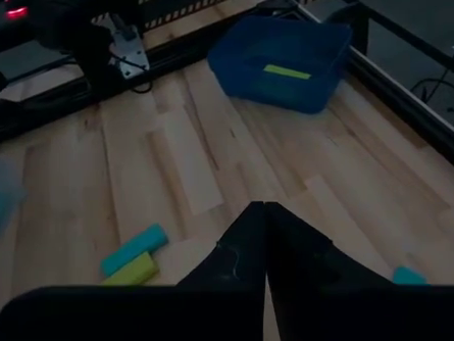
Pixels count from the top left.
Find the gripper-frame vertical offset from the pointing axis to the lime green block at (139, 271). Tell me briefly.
Looks like 18.1cm down.
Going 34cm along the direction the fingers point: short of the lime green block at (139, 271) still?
No.
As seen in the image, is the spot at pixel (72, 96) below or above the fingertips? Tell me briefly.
In the image, the spot at pixel (72, 96) is above the fingertips.
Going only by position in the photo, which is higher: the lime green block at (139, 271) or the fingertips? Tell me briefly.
In the photo, the fingertips appear higher than the lime green block at (139, 271).
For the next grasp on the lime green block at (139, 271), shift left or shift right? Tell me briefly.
Left, as far as I can tell.
